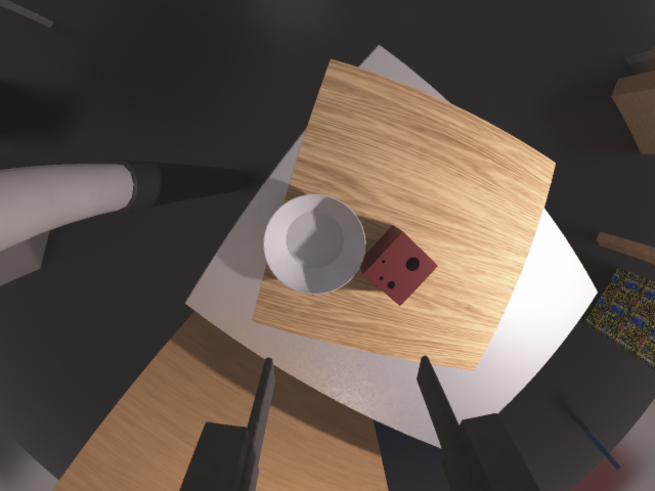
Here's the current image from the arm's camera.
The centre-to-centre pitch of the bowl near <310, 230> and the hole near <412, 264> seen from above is 137 mm.
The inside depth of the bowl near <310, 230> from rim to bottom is 38 mm.
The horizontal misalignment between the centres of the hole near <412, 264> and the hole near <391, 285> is 42 mm.
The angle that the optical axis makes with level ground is 77°.
